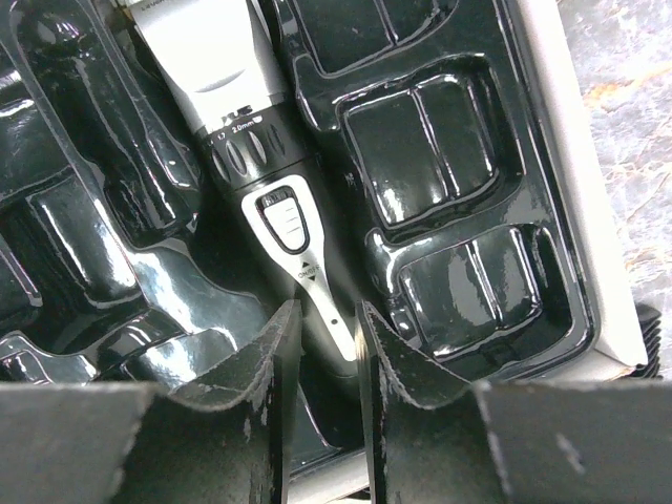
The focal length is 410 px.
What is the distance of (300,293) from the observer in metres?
0.148

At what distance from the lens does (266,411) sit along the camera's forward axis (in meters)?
0.080

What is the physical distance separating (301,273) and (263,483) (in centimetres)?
7.8

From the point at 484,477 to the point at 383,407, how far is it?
0.048 meters

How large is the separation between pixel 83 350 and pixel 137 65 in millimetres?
100

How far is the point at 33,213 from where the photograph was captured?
15.1 cm

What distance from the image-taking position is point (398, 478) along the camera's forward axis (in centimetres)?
7.0

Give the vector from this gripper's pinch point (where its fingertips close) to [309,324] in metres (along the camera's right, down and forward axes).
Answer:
(-0.007, 0.006, 0.002)

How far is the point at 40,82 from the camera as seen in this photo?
12.8 centimetres

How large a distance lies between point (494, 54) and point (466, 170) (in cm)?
3.7

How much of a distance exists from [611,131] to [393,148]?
12.6 cm

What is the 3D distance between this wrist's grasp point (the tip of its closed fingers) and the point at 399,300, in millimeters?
26

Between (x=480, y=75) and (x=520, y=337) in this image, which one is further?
(x=520, y=337)

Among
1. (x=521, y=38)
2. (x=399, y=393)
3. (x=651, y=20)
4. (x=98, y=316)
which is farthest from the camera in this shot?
(x=651, y=20)

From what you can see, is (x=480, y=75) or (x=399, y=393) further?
(x=480, y=75)

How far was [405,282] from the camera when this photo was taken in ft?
0.485

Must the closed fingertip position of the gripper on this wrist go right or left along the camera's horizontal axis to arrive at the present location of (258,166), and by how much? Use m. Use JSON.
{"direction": "left", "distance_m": 0.023}

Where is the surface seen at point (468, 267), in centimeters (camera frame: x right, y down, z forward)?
(4.9, 0.5, 15.0)

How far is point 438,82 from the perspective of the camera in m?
0.136

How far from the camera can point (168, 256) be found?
14.1 centimetres

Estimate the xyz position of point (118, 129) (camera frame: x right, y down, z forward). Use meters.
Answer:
(-0.071, -0.041, 0.134)

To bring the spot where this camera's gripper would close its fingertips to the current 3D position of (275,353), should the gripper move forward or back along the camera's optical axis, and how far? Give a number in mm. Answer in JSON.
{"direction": "back", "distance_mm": 53}

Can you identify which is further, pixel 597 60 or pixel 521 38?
pixel 597 60

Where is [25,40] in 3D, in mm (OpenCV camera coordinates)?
(-94, -65, 124)

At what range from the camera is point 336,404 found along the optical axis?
160 mm

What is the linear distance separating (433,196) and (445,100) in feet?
0.107

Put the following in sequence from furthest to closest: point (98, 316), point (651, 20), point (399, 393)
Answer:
point (651, 20)
point (98, 316)
point (399, 393)
